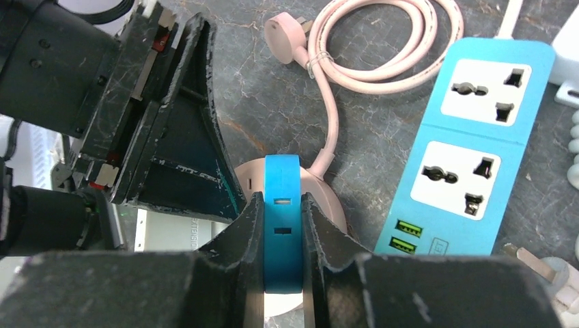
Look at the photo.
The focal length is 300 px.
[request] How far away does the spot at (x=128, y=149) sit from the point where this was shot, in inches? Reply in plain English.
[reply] The spot at (x=128, y=149) is at a depth of 5.3 in.
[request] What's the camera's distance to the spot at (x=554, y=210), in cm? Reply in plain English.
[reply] The camera sees the spot at (x=554, y=210) at a depth of 15.1 cm.
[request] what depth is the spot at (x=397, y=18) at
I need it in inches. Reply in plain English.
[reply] Relative to the camera, the spot at (x=397, y=18) sits at a depth of 8.6 in.
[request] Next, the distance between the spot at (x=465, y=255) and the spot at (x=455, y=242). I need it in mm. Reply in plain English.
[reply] Between the spot at (x=465, y=255) and the spot at (x=455, y=242), the distance is 9 mm.
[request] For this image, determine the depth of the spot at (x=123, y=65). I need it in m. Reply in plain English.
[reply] From the viewpoint of this photo, the spot at (x=123, y=65) is 0.130 m away.
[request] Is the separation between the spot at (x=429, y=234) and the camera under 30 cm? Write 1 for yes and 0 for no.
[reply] 1
